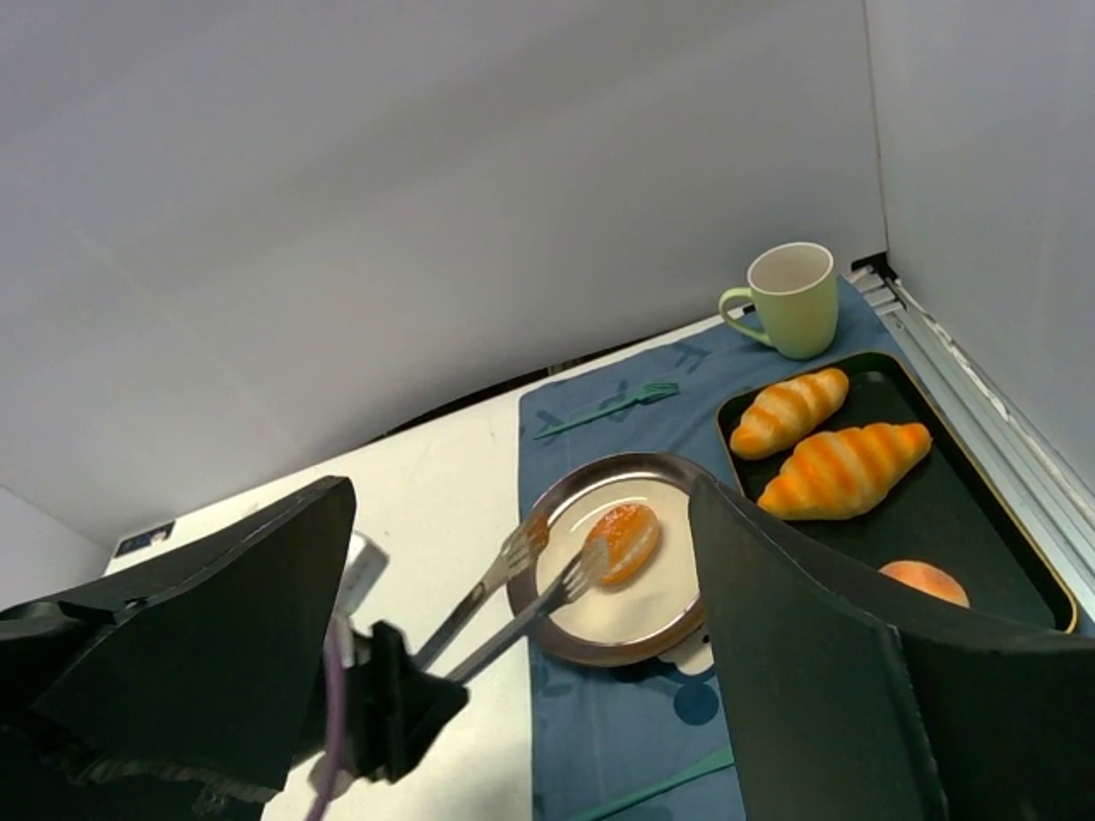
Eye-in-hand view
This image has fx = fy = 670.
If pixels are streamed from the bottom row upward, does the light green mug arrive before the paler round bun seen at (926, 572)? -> No.
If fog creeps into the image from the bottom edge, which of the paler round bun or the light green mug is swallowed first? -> The paler round bun.
